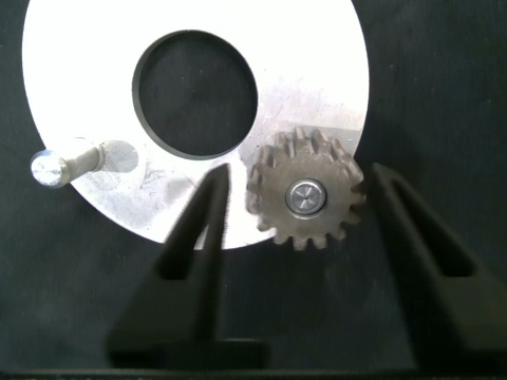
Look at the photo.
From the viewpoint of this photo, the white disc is 0.133 m away.
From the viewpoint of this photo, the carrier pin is 0.138 m away.
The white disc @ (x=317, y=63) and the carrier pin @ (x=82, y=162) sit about 0.101 m from each other.
